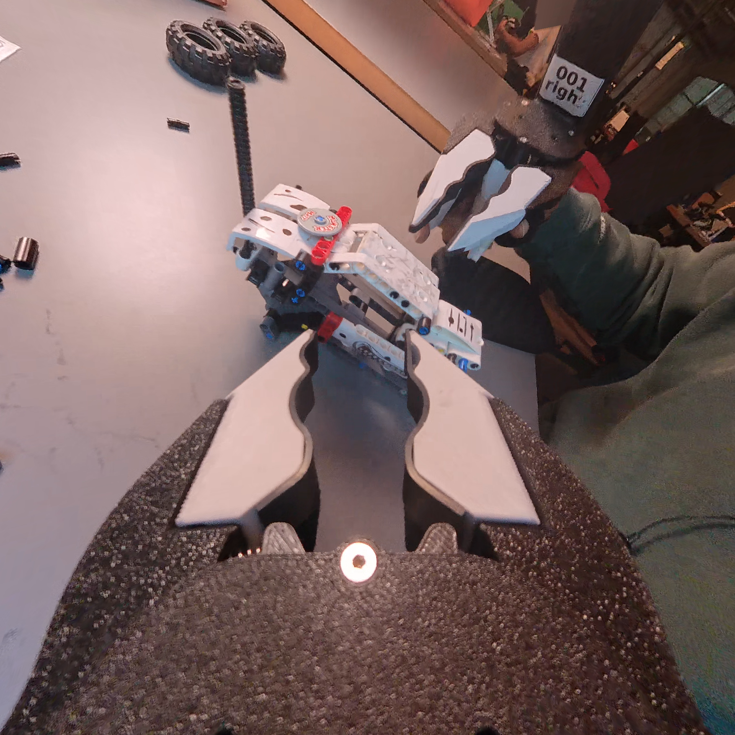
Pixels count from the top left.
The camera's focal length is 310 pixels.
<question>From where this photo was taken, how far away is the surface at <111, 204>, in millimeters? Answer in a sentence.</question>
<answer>Along the camera's viewing axis, the surface at <111, 204> is 199 mm out.</answer>
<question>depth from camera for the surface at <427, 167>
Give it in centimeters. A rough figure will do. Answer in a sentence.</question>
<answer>From the lens, the surface at <427, 167> is about 49 cm away.</answer>
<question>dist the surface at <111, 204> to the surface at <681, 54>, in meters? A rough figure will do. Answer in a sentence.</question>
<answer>Measured in 3D, the distance from the surface at <111, 204> to the surface at <681, 54> is 6.67 m.</answer>
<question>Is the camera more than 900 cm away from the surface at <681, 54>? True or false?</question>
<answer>False.</answer>
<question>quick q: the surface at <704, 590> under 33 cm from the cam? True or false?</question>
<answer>True.</answer>
